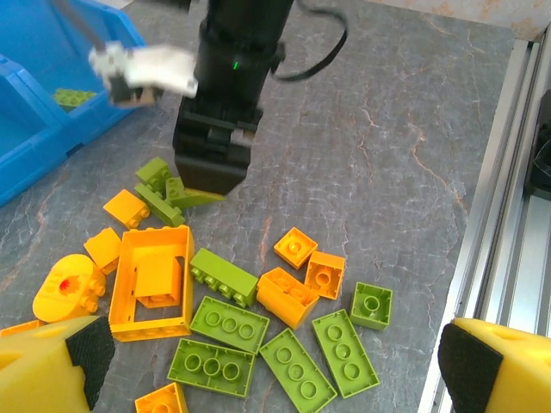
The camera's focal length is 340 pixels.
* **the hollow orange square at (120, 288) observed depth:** 30.2 cm
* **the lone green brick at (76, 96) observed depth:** 47.1 cm
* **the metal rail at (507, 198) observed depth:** 37.7 cm
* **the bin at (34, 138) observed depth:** 37.8 cm
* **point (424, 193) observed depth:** 38.4 cm
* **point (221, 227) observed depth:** 36.7 cm
